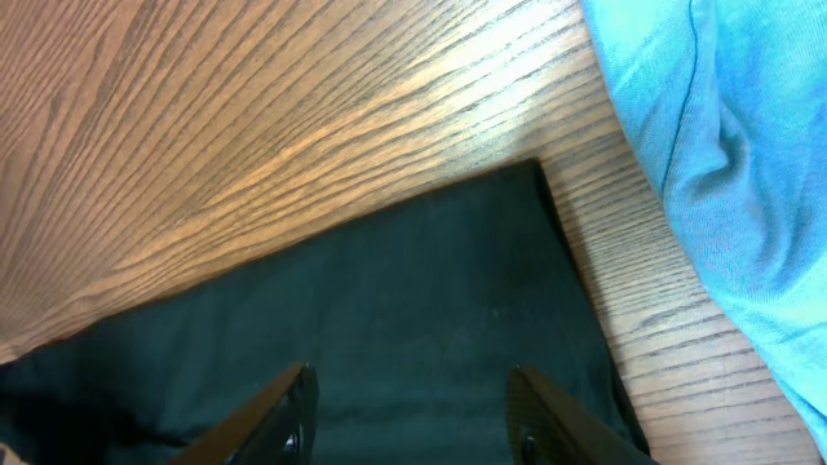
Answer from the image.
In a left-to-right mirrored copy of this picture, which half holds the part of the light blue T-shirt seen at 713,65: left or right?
left
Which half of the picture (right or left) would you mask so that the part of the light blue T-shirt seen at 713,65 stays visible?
left
